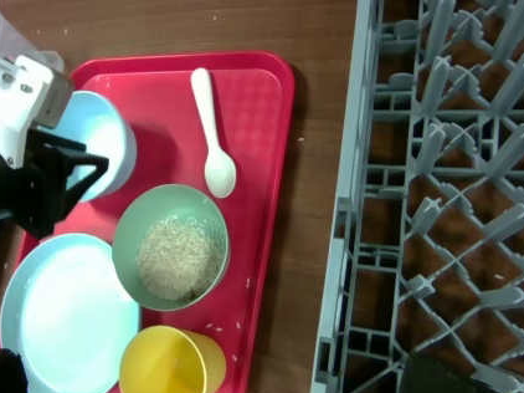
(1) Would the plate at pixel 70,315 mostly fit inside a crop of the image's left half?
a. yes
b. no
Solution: a.
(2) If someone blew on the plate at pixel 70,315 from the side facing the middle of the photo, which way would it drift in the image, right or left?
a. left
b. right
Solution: a.
